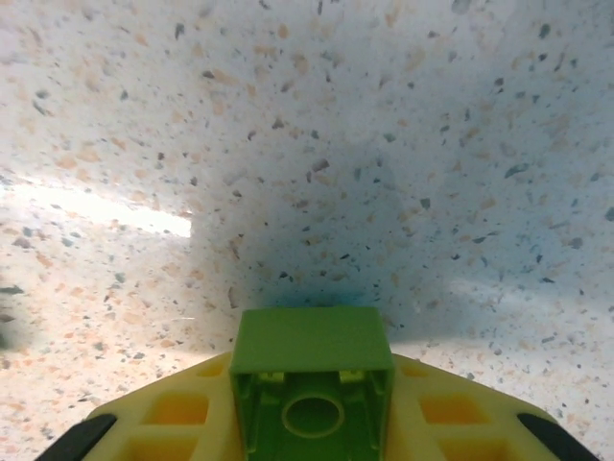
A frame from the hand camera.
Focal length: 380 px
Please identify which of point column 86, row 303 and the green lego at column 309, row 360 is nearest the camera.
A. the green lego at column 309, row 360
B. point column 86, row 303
A. the green lego at column 309, row 360
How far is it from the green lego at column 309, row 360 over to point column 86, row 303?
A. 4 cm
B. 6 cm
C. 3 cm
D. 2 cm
B. 6 cm
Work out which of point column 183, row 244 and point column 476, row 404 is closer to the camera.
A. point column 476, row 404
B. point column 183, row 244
A. point column 476, row 404
